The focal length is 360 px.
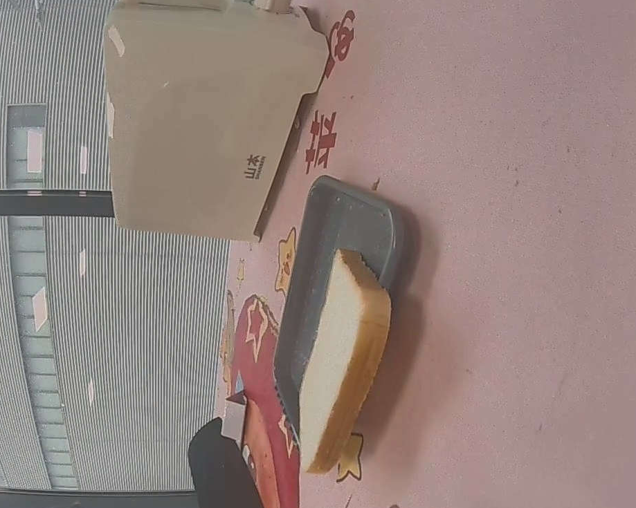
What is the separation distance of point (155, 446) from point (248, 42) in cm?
166.4

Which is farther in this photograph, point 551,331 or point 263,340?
point 263,340

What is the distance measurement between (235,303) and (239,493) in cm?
27.7

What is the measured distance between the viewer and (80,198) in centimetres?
100.7

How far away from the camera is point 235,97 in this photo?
0.886 feet

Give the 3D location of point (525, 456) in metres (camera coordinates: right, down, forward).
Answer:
(0.064, 0.055, 0.089)

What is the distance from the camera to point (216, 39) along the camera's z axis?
9.32 inches

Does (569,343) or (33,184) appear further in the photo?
(33,184)

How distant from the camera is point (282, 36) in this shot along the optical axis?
0.251 m

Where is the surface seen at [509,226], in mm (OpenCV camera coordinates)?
(61, -11, 113)

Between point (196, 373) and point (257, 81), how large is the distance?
1.300 meters

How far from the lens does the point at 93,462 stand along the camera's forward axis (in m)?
1.275

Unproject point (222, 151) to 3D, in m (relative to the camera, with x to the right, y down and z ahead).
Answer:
(-0.079, -0.090, 0.304)

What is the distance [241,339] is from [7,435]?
5.076ft

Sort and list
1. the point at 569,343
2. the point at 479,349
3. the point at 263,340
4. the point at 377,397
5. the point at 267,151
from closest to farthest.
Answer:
the point at 569,343
the point at 479,349
the point at 377,397
the point at 267,151
the point at 263,340

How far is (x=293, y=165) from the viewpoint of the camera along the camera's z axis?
0.319 meters

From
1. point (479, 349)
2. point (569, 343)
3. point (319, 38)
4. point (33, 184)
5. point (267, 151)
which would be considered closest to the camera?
point (569, 343)

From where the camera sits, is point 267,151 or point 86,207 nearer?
point 267,151

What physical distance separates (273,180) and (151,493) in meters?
1.861

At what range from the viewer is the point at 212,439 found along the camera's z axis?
384mm

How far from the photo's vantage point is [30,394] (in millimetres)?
1098

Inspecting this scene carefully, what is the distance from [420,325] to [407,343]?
1.1 cm

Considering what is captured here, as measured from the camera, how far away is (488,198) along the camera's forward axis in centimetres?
12.3
